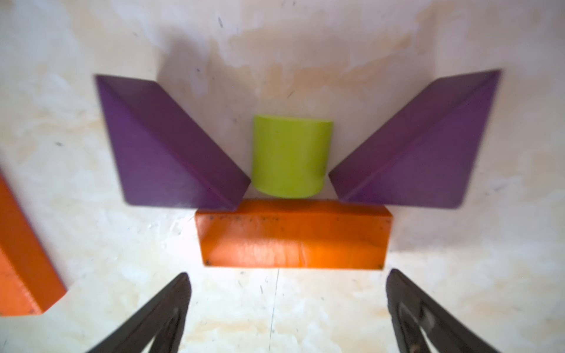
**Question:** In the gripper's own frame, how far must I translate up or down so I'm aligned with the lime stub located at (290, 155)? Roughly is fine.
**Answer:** up by 0.06 metres

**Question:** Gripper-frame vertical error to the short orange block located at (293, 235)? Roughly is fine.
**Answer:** up by 0.02 metres

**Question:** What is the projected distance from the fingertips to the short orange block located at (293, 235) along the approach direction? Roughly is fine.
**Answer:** 0.01 metres

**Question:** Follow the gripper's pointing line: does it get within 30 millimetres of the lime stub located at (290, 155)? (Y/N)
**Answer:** N

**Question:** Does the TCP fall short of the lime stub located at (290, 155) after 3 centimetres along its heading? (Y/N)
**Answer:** N

